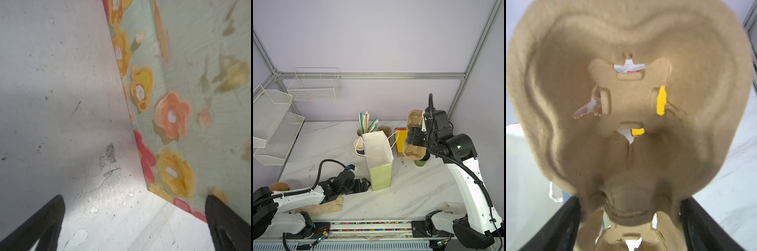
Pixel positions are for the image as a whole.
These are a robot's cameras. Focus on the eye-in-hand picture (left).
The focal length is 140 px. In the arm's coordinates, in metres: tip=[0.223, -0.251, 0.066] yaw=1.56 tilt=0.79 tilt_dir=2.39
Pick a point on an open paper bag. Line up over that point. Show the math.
Open paper bag: at (221, 108)
Where the gripper would land: (105, 184)
Offset right in the picture ~ 0.021 m
Offset up in the picture ~ 0.055 m
Picture right, in the arm's axes = (cos(yaw), sin(yaw)) = (cos(1.56), sin(1.56)) = (0.011, 1.000)
Picture up, in the arm's axes = (-sin(yaw), cos(yaw)) = (-1.000, 0.011)
Move = offset right * picture right + offset up * picture up = 0.021 * (0.011, 1.000) + 0.055 * (-1.000, 0.011) = (-0.055, 0.022) m
New position = tip + move = (0.223, -0.251) + (-0.055, 0.022) = (0.168, -0.229) m
Distance to move = sqrt((-0.055)**2 + 0.022**2) = 0.059 m
Already lined up (within 0.02 m)? 0.059 >= 0.02, so no
